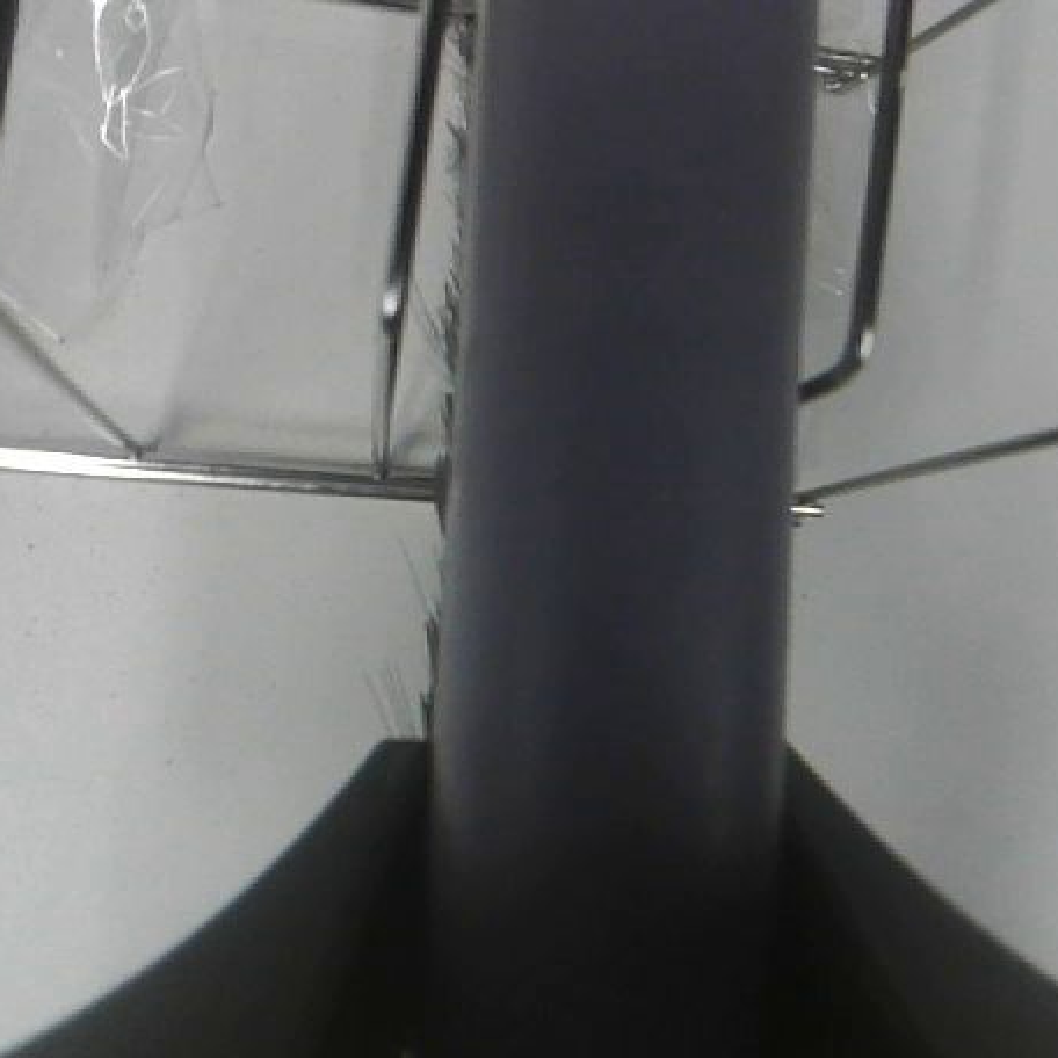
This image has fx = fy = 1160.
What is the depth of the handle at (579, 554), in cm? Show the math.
Actual size ≈ 3.0 cm
Edges: (447, 549), (788, 564)
Apparent size = √((788 − 447)² + (564 − 549)²) = 341 px
Depth = focal length × actual size / apparent size = 1160 × 3.0 / 341 = 10.2 cm
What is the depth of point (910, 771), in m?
0.22
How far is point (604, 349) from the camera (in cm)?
9.9
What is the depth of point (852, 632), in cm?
21.8
